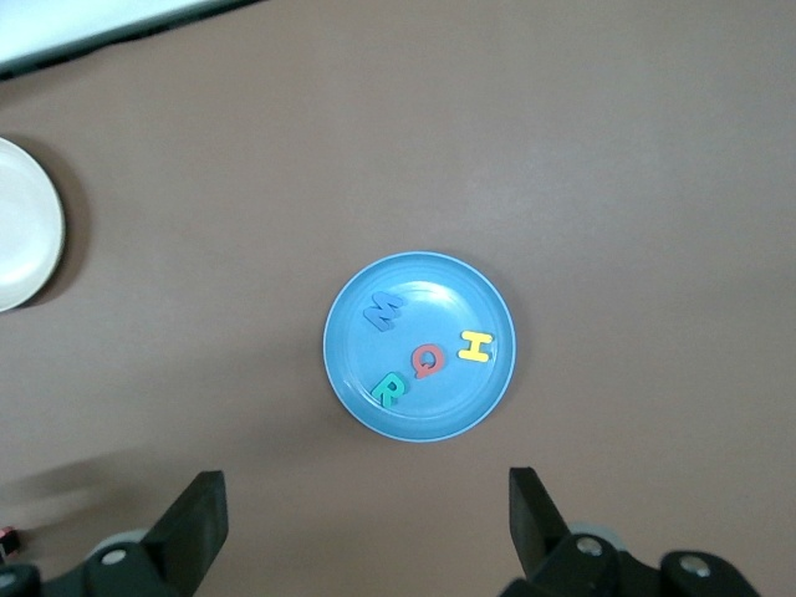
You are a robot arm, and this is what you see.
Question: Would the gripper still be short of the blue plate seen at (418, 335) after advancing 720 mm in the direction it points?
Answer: No

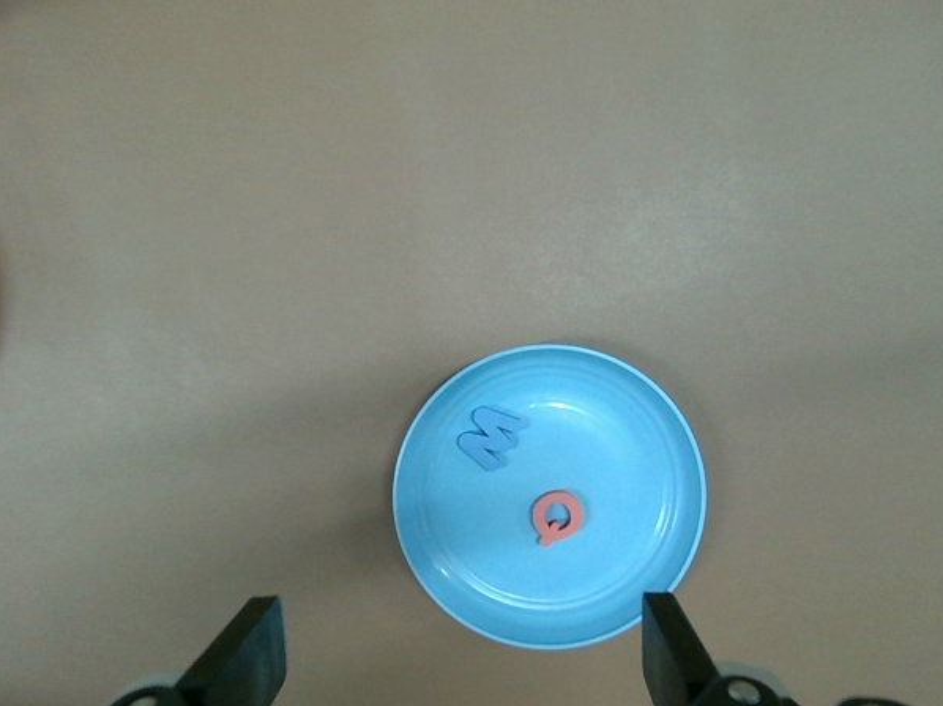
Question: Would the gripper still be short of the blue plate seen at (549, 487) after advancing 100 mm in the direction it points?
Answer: Yes

